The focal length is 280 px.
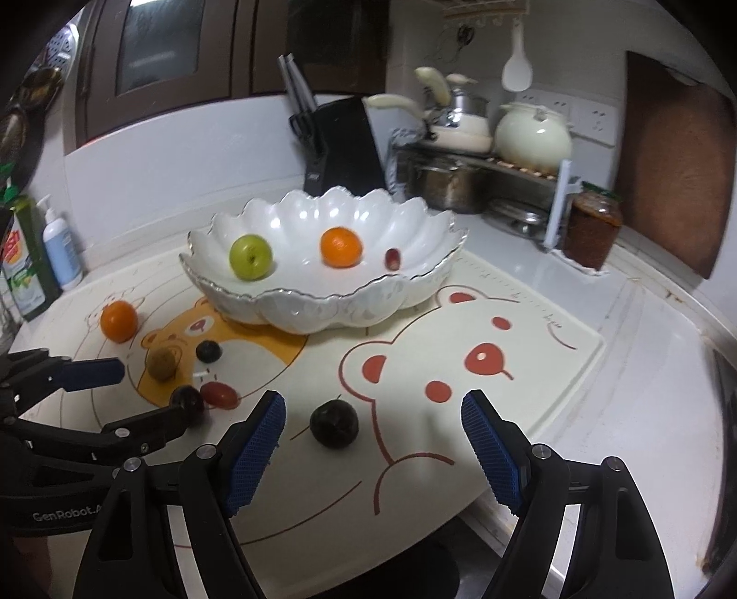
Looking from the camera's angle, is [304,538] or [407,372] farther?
[407,372]

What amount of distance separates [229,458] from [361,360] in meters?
0.150

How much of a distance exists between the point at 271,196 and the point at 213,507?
23.17 inches

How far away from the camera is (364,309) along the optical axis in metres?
0.187

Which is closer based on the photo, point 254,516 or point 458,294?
point 254,516

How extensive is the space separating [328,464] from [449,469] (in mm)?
71

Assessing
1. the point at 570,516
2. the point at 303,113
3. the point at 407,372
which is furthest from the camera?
the point at 303,113

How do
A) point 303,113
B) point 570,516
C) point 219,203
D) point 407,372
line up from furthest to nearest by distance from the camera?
point 219,203
point 303,113
point 407,372
point 570,516

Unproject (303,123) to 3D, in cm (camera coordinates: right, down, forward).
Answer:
(-12.2, -34.6, 41.1)

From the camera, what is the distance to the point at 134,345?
0.209 meters

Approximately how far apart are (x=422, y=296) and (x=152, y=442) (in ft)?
0.664

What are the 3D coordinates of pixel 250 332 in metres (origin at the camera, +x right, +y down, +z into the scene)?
(-0.108, 0.014, 0.236)

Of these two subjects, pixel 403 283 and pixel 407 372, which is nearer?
pixel 403 283

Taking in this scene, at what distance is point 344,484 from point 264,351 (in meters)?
0.126

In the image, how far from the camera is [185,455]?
0.450 feet

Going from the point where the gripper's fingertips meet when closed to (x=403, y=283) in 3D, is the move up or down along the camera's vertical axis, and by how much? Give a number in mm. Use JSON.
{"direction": "up", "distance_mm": 58}

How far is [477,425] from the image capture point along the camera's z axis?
0.287 ft

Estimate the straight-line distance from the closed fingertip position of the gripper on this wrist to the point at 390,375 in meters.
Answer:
0.076

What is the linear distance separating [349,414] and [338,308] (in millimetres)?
66

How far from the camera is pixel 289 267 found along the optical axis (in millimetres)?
315

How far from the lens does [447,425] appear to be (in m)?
0.170

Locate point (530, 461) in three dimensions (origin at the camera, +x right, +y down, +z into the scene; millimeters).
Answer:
(43, 40, 62)

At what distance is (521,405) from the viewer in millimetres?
181

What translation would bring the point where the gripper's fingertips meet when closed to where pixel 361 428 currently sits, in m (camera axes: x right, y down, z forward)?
(-0.008, 0.033, 0.038)

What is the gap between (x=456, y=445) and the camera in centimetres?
15.8

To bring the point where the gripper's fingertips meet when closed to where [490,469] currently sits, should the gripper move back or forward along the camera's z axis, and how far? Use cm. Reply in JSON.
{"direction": "back", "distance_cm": 5.7}

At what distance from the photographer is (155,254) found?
37.8 centimetres
